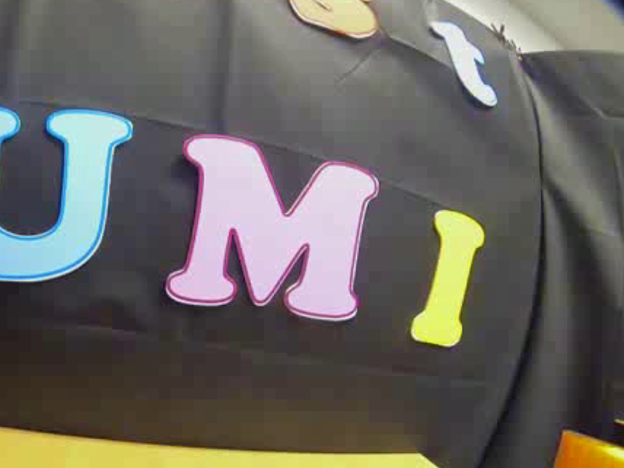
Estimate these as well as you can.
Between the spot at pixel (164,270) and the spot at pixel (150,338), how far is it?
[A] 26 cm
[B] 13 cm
B
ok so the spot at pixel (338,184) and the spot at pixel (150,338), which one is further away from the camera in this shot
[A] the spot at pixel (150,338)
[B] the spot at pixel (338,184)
B
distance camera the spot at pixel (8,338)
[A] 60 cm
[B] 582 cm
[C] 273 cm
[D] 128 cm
A
